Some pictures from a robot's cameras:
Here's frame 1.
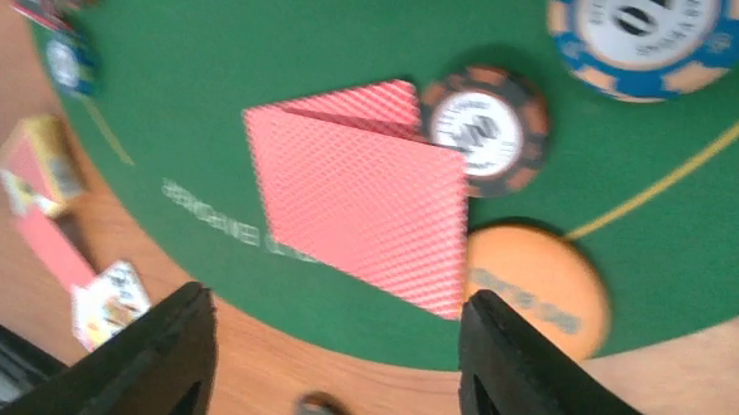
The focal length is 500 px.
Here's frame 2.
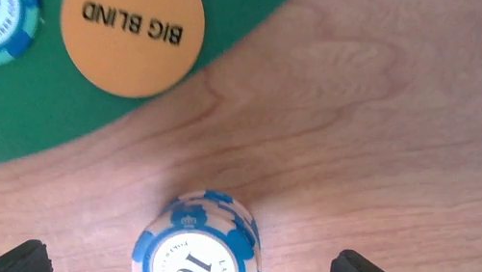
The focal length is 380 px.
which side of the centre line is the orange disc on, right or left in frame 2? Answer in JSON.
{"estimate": "left"}
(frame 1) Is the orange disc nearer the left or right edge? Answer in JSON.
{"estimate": "right"}
